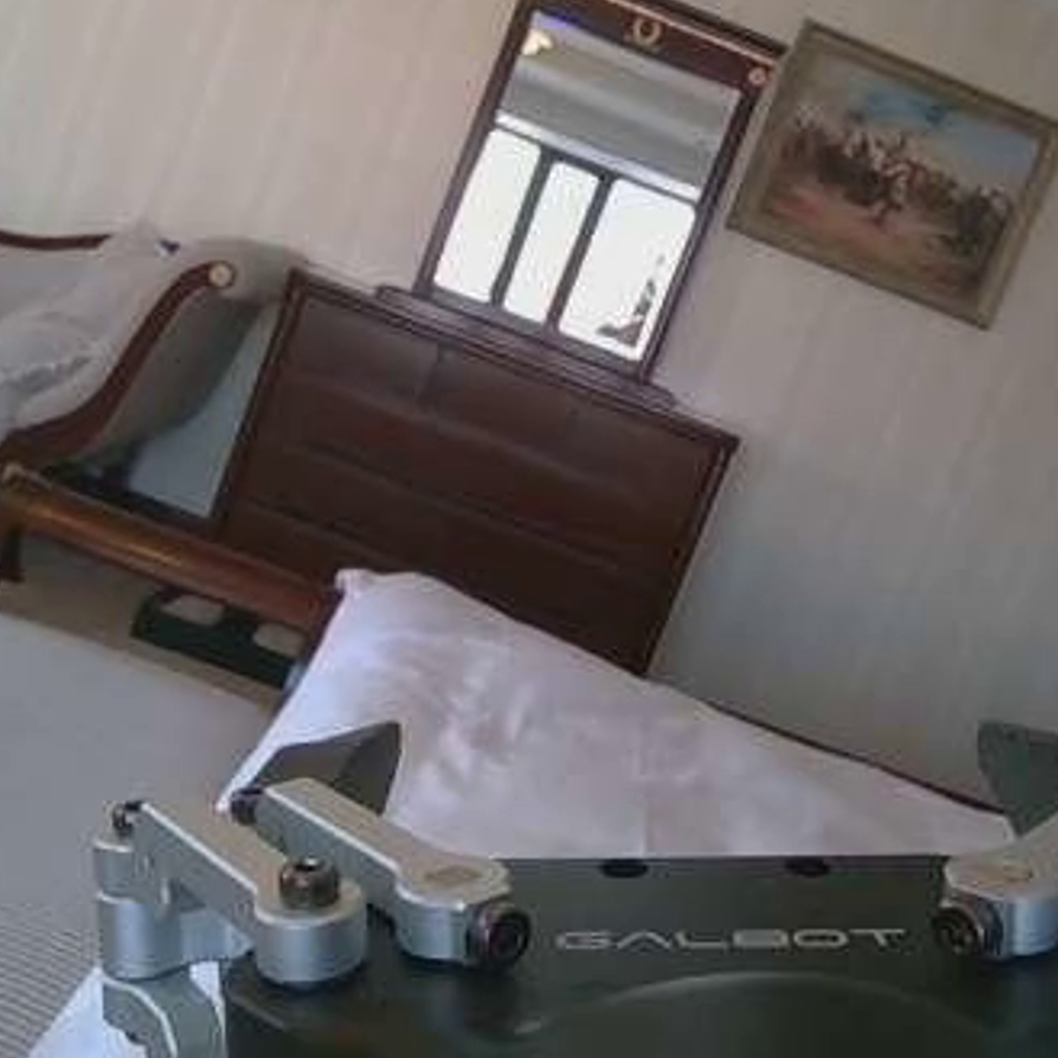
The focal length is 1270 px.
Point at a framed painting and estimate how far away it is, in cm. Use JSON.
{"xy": [898, 175], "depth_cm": 353.9}
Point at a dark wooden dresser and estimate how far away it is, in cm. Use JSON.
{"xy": [406, 442], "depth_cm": 311.2}
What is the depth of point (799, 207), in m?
3.54
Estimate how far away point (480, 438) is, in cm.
312.0
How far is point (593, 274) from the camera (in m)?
3.53
